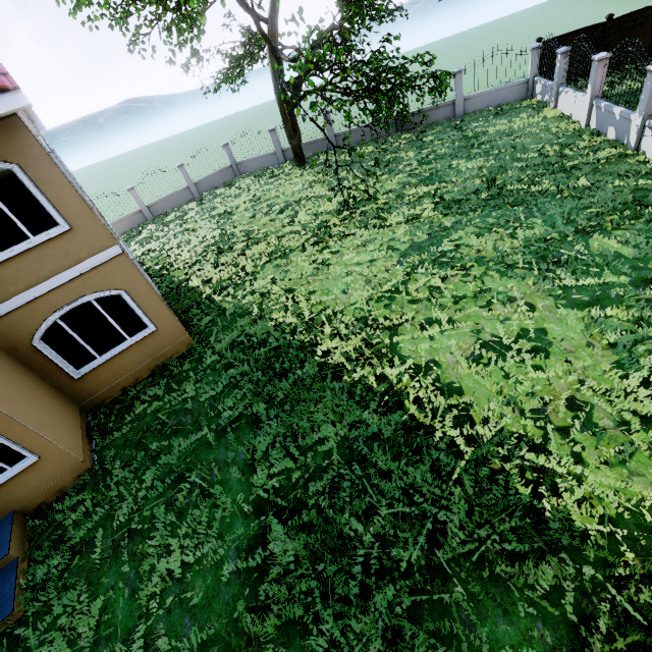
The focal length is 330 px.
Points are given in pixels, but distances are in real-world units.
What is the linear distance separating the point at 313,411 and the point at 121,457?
451 cm

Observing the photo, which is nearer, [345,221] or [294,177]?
[345,221]

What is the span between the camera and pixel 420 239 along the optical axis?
1045cm

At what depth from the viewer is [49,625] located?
17.0 feet

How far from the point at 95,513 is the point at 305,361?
203 inches

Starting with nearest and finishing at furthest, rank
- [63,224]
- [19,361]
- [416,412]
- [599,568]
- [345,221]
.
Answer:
[599,568] < [416,412] < [63,224] < [19,361] < [345,221]

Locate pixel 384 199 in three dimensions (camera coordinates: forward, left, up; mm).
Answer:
(13602, -2444, 5292)

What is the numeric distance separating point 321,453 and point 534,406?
378 cm

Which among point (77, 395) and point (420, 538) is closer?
point (420, 538)

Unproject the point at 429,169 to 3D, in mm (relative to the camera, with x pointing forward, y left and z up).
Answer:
(14562, -4619, 6985)

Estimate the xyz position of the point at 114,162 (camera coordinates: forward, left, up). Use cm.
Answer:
(6844, 4438, 3433)

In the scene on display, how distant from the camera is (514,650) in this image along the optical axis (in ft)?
12.3

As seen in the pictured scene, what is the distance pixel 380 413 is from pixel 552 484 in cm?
285

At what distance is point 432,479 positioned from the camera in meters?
5.02

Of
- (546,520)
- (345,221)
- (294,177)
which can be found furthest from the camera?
(294,177)

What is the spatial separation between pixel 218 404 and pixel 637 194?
12.3 m

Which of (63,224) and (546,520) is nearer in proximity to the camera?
(546,520)

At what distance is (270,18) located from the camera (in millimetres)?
16344

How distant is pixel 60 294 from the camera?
736 centimetres

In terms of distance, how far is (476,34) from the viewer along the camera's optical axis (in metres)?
49.9

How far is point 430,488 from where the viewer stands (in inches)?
194

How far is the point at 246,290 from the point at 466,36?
6551 centimetres

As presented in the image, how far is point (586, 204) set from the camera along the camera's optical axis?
918 cm
